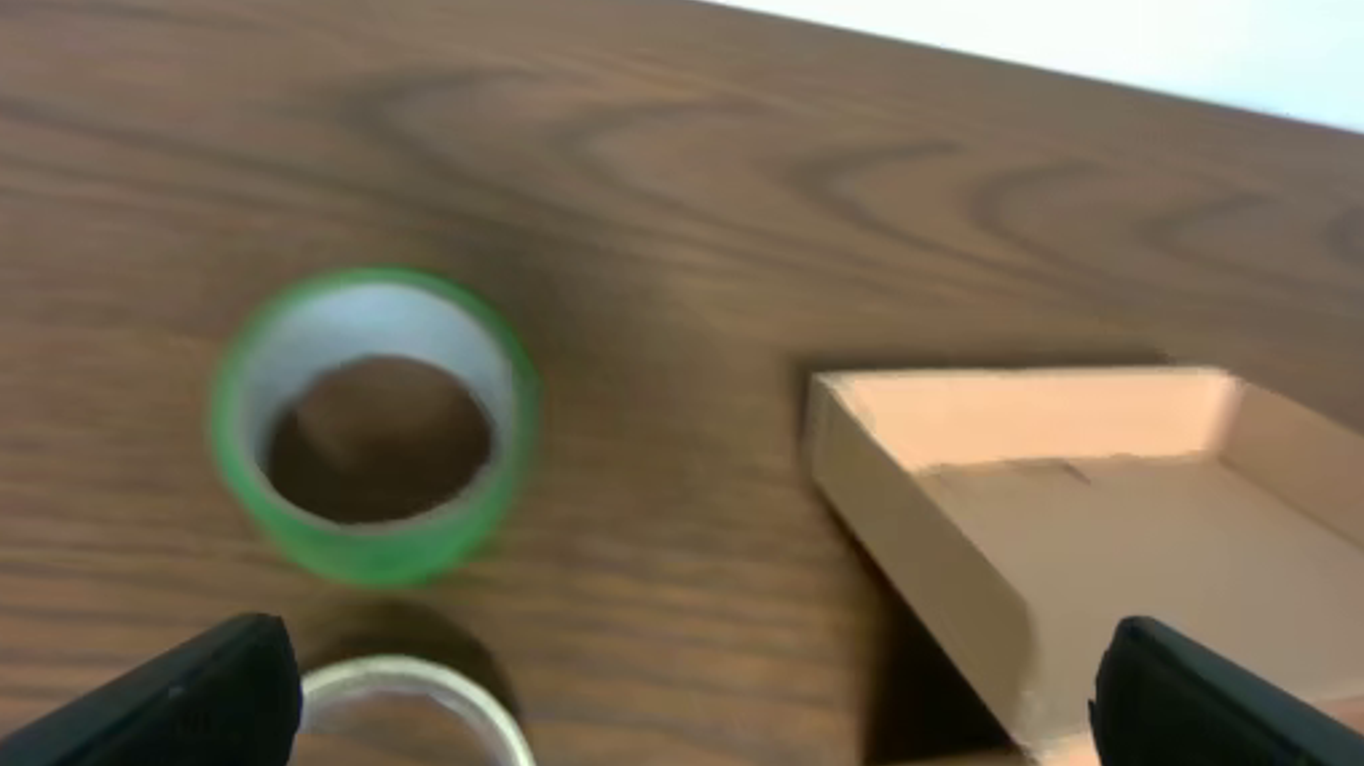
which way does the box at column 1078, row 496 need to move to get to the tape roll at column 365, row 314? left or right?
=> left
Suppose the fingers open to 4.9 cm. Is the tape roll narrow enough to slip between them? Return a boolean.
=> false
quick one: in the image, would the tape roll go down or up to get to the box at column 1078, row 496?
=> down
